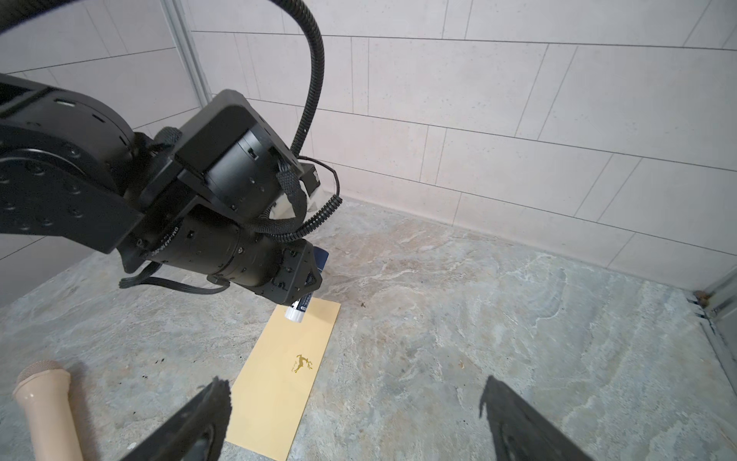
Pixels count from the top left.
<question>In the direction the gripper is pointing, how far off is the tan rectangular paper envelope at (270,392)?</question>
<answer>about 17.7 centimetres</answer>
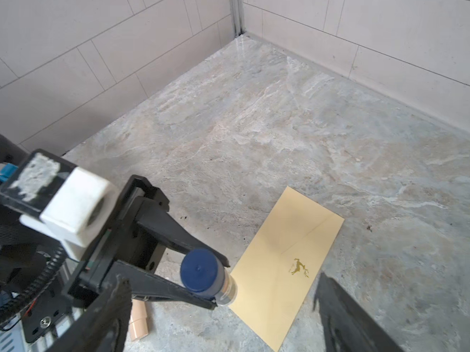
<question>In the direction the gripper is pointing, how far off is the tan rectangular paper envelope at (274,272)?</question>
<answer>about 20.2 centimetres</answer>
